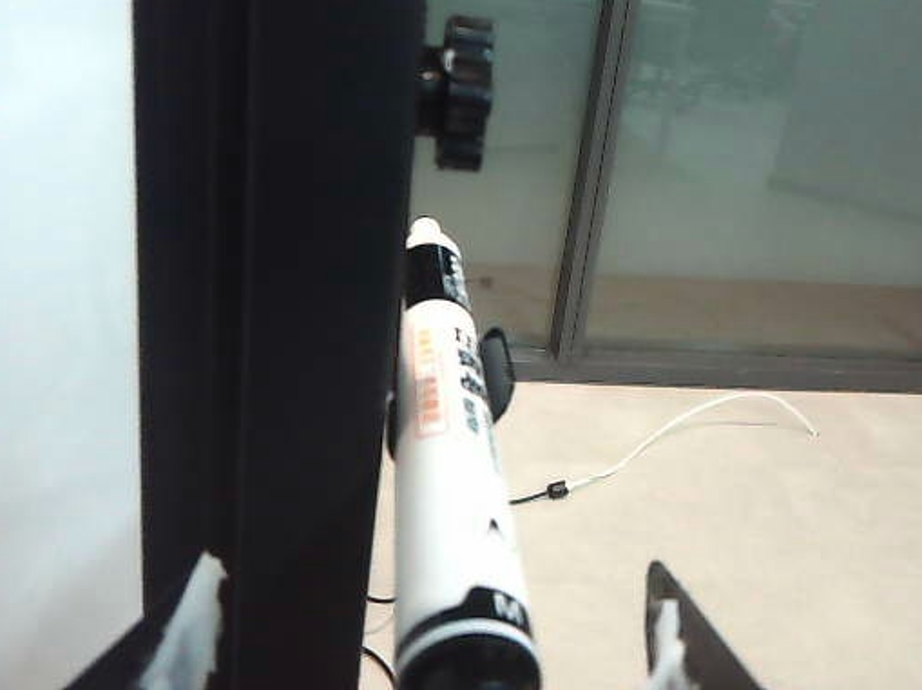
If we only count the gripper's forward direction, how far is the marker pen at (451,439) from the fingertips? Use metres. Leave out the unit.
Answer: 0.021
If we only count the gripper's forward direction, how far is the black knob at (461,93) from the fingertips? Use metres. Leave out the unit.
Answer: 0.043
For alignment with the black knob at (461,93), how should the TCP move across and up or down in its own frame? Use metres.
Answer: right: 0.001, then up: 0.042
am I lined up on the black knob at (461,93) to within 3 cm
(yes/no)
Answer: no
